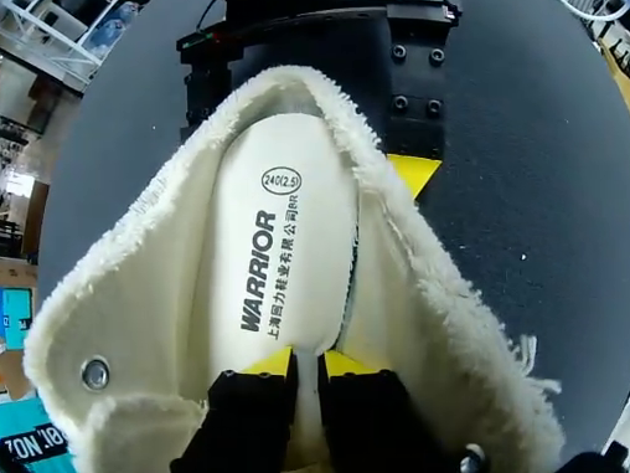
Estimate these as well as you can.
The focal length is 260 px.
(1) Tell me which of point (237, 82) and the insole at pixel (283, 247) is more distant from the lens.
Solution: Point (237, 82)
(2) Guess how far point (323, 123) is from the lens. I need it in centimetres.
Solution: 9.8 centimetres
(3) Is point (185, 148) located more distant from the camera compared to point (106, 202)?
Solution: No
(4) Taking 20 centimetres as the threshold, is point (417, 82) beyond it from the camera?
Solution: No
